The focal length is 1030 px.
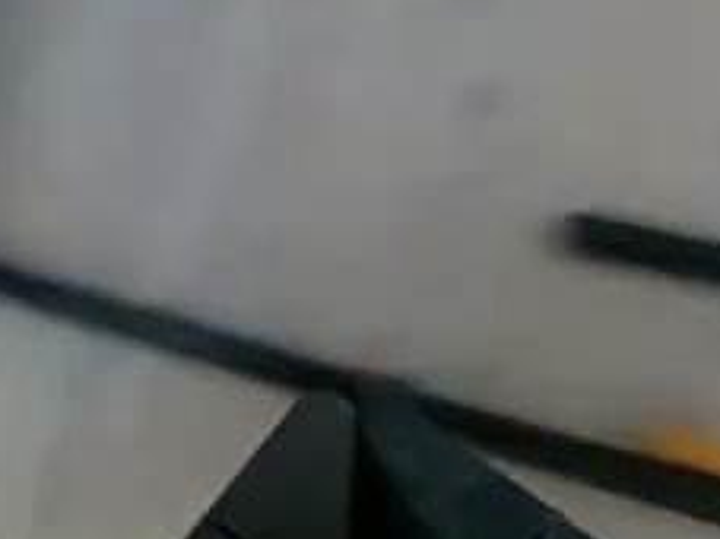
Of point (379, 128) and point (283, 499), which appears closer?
point (283, 499)

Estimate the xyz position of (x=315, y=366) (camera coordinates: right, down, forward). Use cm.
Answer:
(-0.6, 1.1, 12.0)

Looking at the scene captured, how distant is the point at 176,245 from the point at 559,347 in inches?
1.79

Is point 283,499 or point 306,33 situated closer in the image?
point 283,499

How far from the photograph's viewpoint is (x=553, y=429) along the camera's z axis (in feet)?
0.395

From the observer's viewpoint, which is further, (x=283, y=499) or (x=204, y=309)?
(x=204, y=309)

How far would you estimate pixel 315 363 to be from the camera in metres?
0.120

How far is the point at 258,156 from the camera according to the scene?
0.119 meters

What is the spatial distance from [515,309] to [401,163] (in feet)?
0.069

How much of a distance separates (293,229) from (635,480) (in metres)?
0.048

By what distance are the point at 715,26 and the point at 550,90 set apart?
0.019 m

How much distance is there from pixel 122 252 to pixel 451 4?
0.048 meters

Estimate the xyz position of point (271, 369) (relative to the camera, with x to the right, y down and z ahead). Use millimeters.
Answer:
(-11, 12, 120)

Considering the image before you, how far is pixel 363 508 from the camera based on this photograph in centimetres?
8.7

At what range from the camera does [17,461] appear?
120 mm

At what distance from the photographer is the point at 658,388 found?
4.75 inches

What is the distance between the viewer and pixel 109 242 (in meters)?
0.119

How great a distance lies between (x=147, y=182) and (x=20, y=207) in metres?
0.016

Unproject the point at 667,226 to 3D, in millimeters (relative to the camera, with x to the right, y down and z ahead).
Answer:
(34, -5, 120)

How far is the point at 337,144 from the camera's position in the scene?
11.9 cm

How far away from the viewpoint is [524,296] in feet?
0.394
